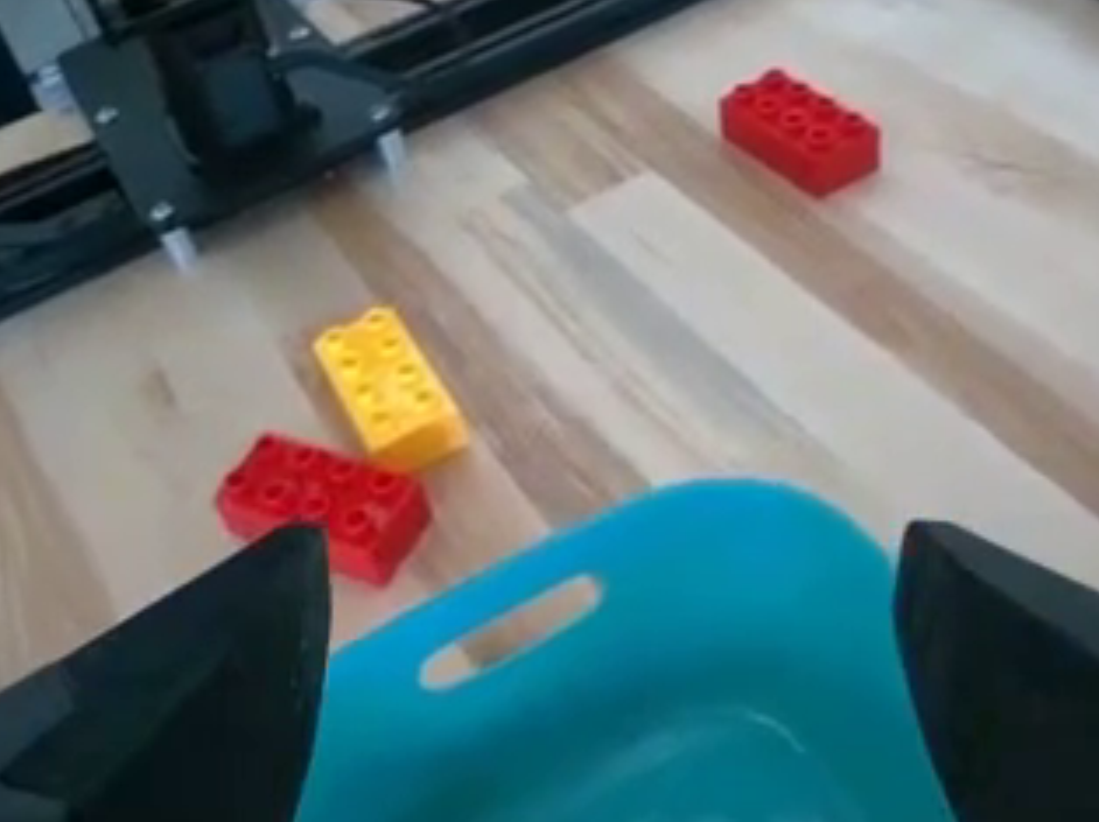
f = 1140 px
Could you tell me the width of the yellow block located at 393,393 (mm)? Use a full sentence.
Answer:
The yellow block located at 393,393 is roughly 32 millimetres across.
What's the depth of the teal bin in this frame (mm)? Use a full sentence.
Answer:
The depth of the teal bin is 287 millimetres.
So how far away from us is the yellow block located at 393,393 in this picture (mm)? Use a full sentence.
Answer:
The distance from the camera to the yellow block located at 393,393 is 388 millimetres.
